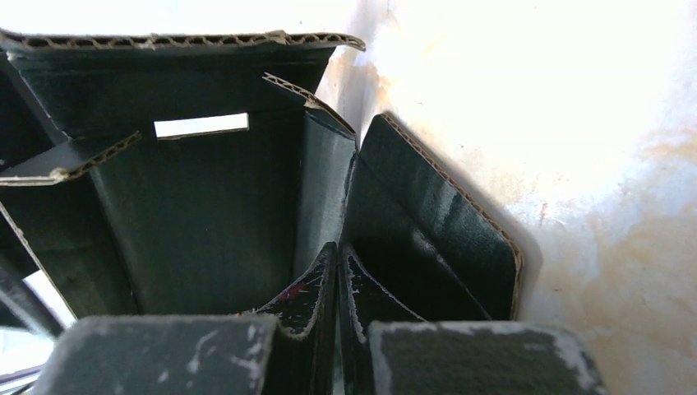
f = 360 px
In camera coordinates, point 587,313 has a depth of 2.6 in.
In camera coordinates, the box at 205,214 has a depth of 5.5 in.
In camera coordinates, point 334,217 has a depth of 6.0 in.
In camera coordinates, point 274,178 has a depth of 5.6 in.
